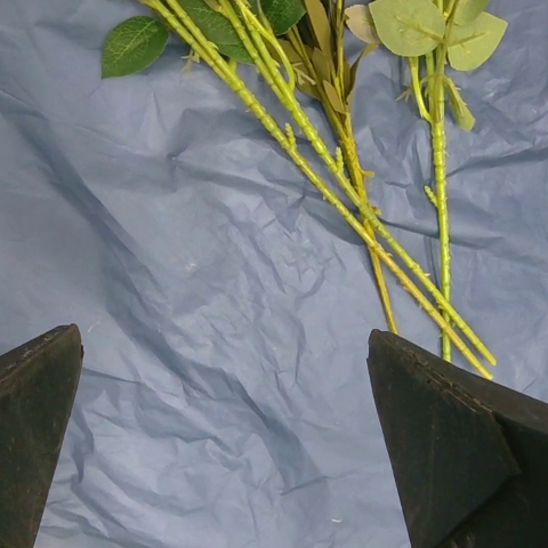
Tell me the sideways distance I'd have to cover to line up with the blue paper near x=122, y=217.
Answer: It comes to 0.058 m to the left.
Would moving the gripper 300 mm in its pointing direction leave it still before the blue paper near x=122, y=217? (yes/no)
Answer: No
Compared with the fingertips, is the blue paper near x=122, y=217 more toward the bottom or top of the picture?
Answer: The blue paper near x=122, y=217 is closer to the top edge than the fingertips.
